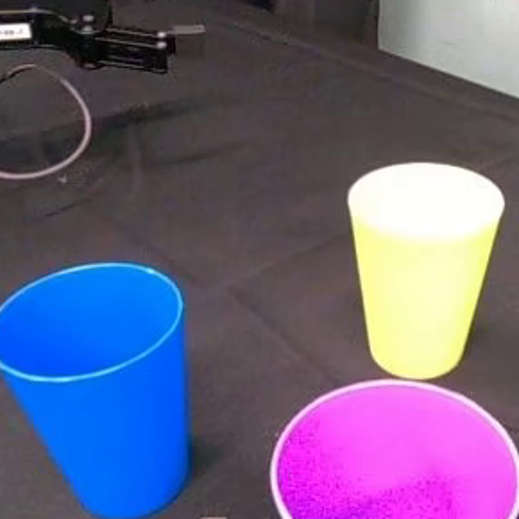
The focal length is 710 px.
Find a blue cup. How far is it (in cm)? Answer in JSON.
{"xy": [88, 342], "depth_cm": 27.1}
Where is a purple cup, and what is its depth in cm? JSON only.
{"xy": [394, 473], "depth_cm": 22.1}
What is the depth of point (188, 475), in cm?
28.3
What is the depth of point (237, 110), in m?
0.59
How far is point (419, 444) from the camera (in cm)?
21.3
